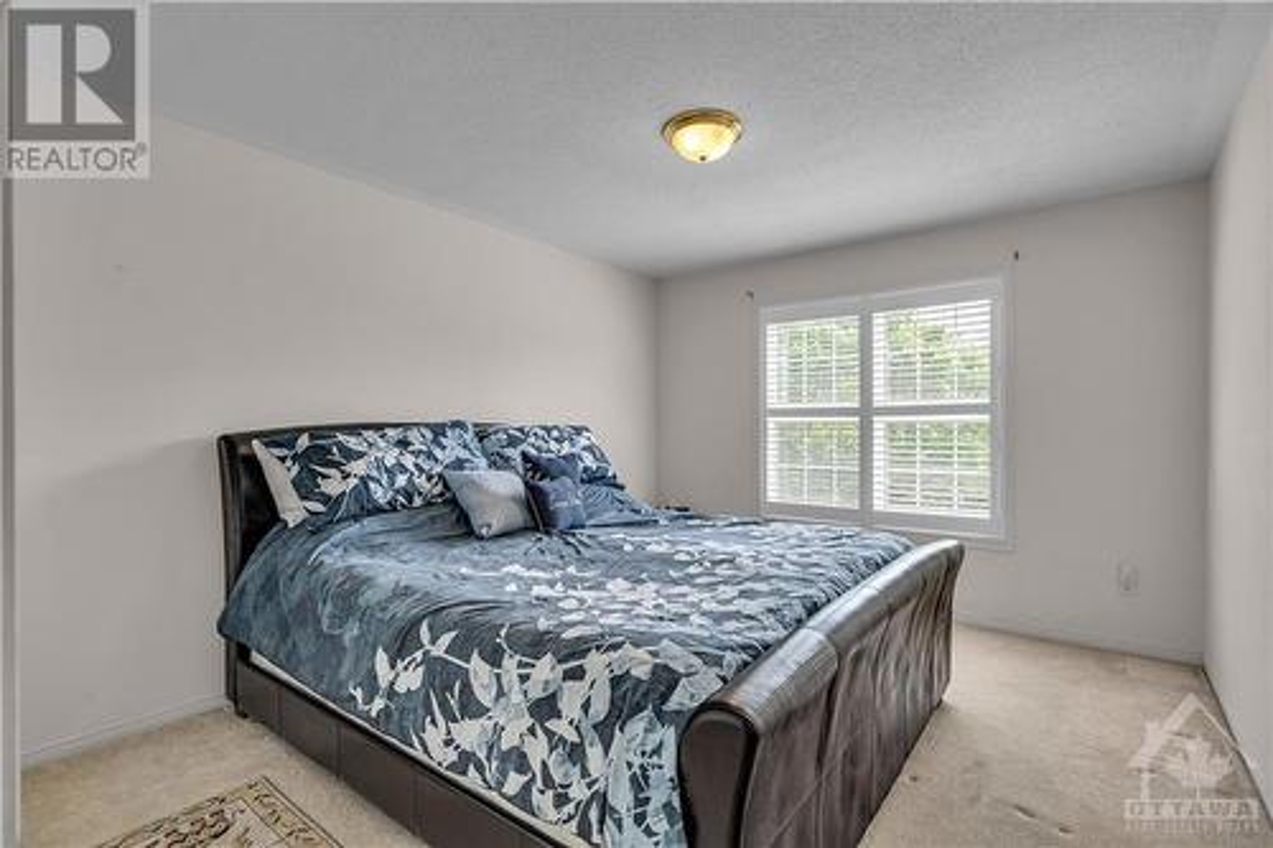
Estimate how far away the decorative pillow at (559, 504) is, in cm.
282.6
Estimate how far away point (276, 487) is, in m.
2.447
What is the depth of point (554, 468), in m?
3.164
